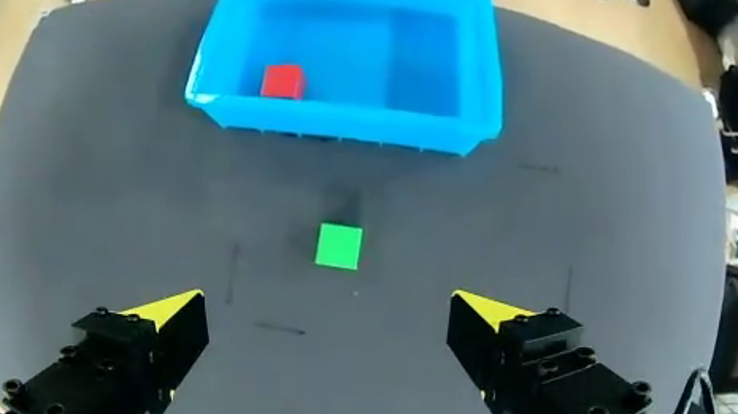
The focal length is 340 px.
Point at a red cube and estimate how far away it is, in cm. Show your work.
Location: (284, 83)
Opposite edges: (263, 78), (305, 82)
Size in pixels = sqrt((305 - 263)^2 + (82 - 78)^2) = 42 px
Actual size: about 3.4 cm
Distance from the camera = focal length * actual size / size in pixels = 340 * 3.4 / 42 = 27.5 cm
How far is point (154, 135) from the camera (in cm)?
29.3
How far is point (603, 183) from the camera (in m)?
0.263
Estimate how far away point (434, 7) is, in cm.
29.6
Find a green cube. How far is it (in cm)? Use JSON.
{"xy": [338, 246], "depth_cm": 23.8}
